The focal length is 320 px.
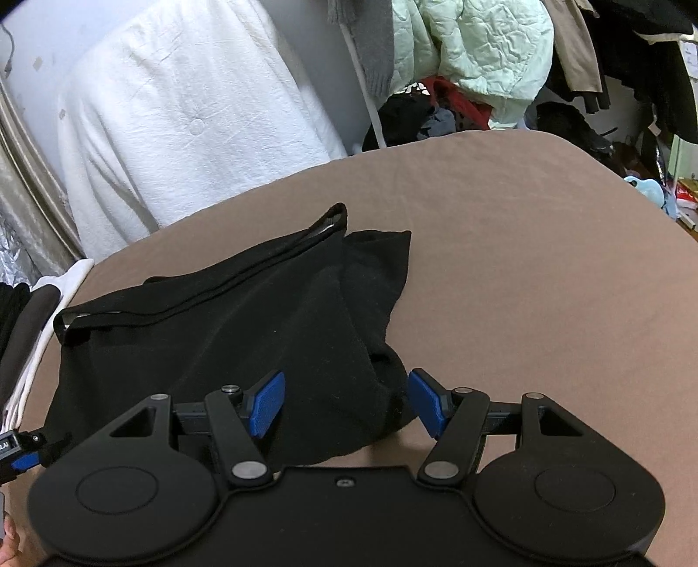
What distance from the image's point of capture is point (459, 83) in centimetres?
74.9

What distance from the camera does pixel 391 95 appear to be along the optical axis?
31.37 inches

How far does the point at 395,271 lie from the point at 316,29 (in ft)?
2.77

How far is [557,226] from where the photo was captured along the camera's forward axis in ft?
0.96

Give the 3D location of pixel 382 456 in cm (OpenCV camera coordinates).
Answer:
(2.4, 8.9, 17.5)

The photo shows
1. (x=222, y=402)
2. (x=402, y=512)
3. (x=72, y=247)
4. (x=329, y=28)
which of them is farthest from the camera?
(x=72, y=247)

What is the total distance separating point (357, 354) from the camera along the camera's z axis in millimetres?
206

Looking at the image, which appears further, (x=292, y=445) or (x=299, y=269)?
(x=299, y=269)

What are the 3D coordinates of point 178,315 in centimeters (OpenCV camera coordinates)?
(-17.3, 1.1, 30.8)

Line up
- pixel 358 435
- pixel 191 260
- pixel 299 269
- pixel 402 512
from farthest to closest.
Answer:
pixel 191 260
pixel 299 269
pixel 358 435
pixel 402 512

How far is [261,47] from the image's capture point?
0.56 meters

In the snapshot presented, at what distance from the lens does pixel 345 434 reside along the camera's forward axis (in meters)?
0.18

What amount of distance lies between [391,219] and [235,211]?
1.004 ft

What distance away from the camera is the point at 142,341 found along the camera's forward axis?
0.29m

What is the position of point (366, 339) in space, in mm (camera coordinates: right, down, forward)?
(16, 23, 219)

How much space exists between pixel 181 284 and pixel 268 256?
114mm

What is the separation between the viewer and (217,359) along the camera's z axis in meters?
0.24

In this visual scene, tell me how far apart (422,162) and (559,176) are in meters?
0.22

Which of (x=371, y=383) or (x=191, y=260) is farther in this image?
(x=191, y=260)

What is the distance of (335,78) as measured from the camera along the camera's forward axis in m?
0.75

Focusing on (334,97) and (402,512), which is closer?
(402,512)

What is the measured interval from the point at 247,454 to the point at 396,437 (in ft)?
0.45

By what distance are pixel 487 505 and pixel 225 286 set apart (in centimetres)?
31.1
